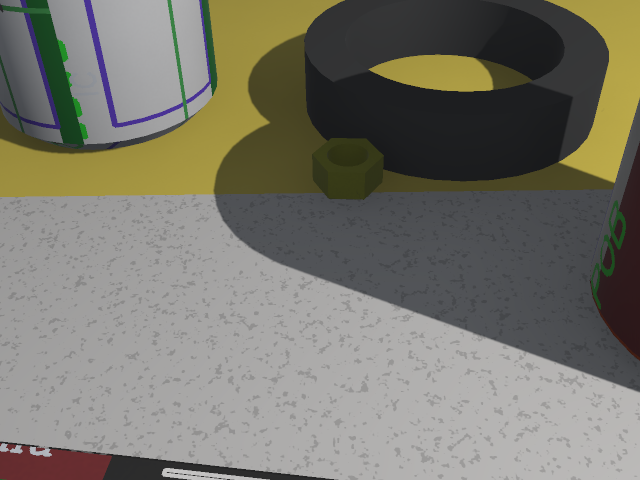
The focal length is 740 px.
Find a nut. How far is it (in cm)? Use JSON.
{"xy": [344, 177], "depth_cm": 22.2}
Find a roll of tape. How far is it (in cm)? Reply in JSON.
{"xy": [456, 119], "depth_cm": 22.0}
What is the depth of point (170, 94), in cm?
24.5
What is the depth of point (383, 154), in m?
0.236
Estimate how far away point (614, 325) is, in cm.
17.5
